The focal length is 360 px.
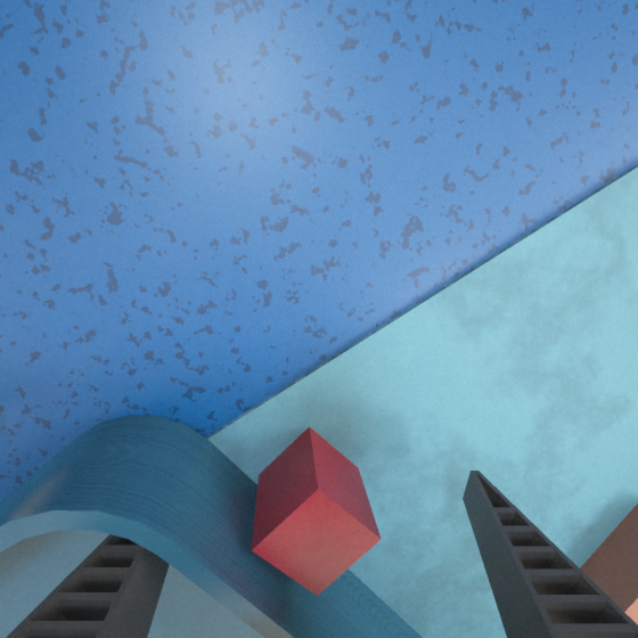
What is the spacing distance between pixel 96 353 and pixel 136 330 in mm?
18

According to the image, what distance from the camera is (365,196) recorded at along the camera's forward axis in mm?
131

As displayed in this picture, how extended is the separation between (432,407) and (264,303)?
0.271 ft

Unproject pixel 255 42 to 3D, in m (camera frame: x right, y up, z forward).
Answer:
(-0.020, 0.089, 0.116)

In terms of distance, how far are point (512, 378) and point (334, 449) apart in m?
0.08

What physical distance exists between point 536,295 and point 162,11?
0.16m

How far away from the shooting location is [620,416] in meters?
0.16

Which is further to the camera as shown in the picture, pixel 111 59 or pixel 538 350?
pixel 538 350

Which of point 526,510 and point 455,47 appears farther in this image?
point 526,510

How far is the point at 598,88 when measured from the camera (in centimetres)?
13.0

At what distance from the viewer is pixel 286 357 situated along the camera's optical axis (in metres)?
0.14

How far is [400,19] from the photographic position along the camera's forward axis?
0.12 meters

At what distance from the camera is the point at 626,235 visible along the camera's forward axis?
142 millimetres

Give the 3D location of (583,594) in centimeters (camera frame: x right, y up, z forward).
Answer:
(7.1, -7.4, 9.6)

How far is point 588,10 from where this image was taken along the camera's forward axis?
124 millimetres

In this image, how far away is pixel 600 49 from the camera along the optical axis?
5.01 inches

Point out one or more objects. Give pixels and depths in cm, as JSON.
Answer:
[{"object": "block", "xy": [312, 513], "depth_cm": 11.5}]

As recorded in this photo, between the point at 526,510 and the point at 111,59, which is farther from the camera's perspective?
the point at 526,510
